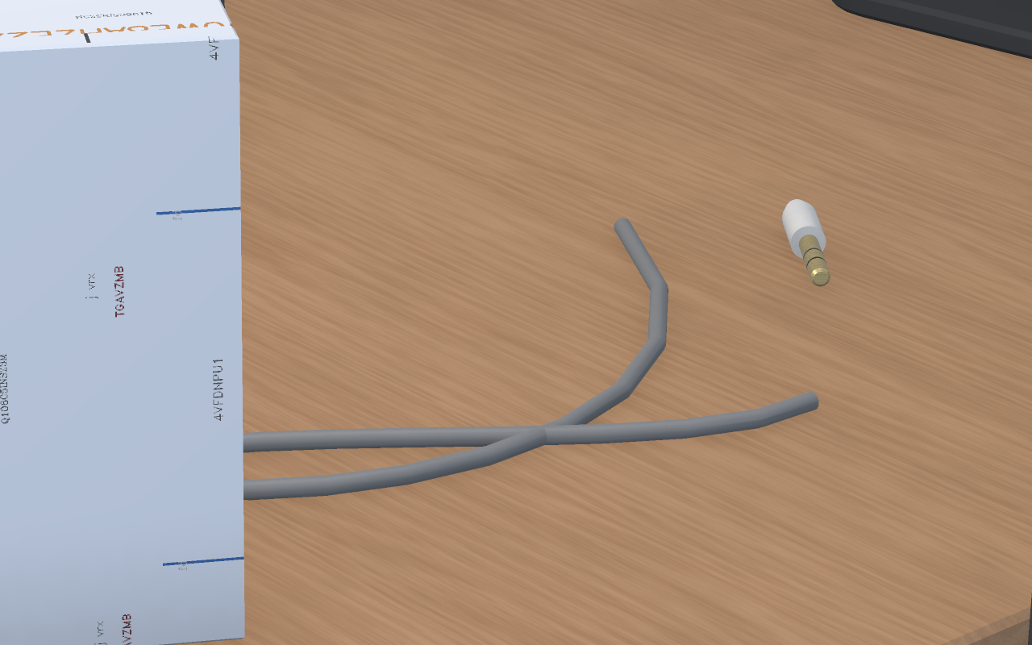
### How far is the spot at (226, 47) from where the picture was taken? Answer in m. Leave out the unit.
0.975

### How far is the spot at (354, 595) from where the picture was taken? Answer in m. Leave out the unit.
1.064

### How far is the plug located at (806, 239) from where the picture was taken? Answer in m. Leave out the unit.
1.281

